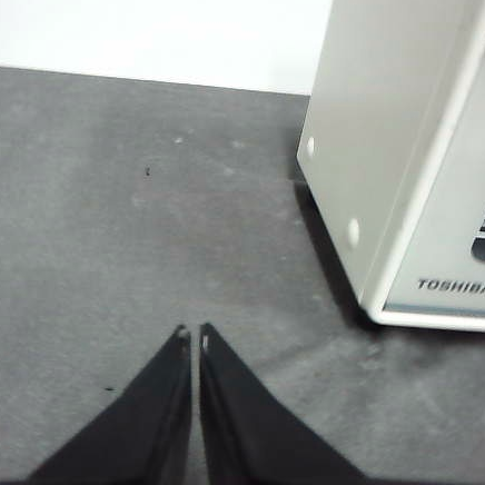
[INFO] the oven seen at (433, 140) left/right of gripper: Right
[INFO] the oven seen at (433, 140) vertical alignment error from the gripper's centerline, hand camera: Up: 1.0 in
[INFO] fingertip plane to the oven seen at (433, 140): 4.5 in
